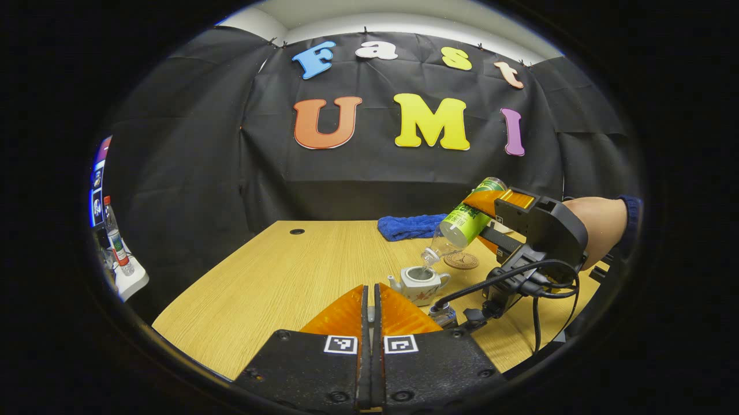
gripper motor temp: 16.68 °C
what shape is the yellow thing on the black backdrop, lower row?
It's shaped like a capital letter M.
How far does the counter @ (277, 271) lie from the point of view of this shot? Answer in a sentence.
I'd say 348 mm.
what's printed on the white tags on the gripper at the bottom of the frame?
black and white square fiducial-style markers
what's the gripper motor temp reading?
The gripper motor temp reads 16.68 °C.
What's the range from the camera to the spot at (450, 243)? Tell me briefly.
232 mm, roughly.
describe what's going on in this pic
A fisheye view over a wooden table shows a hand-held gripper tilting a green can over a small teapot, with colorful letters reading "Fast UMI" on a black curtain behind.
